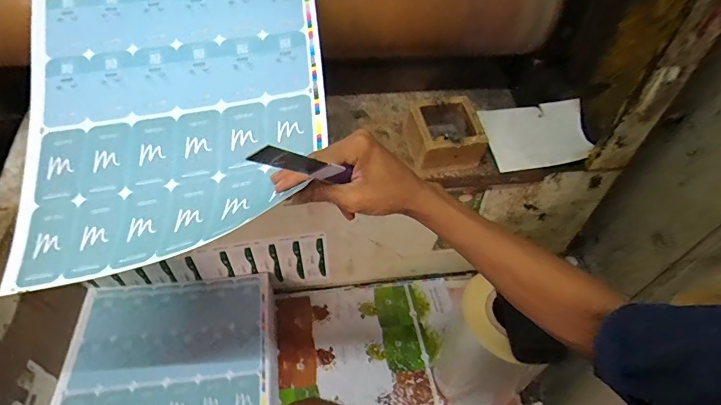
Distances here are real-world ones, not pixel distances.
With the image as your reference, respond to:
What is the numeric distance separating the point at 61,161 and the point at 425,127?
543mm

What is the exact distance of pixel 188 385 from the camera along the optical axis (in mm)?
752

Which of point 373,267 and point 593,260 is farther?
point 593,260

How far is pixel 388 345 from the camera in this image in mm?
923

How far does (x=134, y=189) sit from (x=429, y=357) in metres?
0.697

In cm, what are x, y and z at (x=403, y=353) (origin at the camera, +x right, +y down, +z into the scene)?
(9.6, 33.5, 91.1)

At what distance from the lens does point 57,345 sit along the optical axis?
29.20 inches

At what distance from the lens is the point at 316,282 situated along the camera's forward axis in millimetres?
995

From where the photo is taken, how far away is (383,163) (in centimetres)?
38.5

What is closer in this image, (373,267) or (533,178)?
(533,178)

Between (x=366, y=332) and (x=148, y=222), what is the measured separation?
0.616 m

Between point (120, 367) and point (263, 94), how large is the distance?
2.006 feet

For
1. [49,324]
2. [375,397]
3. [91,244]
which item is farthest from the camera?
[375,397]

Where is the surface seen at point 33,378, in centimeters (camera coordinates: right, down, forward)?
(-53.6, 29.0, 67.6)

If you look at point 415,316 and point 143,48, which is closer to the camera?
point 143,48

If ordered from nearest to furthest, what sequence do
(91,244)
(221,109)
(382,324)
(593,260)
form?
(91,244)
(221,109)
(382,324)
(593,260)

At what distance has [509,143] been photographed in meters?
0.866

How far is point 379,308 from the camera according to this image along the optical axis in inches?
38.64

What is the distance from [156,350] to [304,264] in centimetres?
33.9

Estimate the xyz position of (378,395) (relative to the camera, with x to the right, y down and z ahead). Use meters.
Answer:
(0.037, 0.400, 0.851)

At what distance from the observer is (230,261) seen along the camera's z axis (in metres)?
0.890

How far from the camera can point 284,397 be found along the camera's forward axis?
0.831 m

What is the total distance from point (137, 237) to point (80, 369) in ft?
1.640
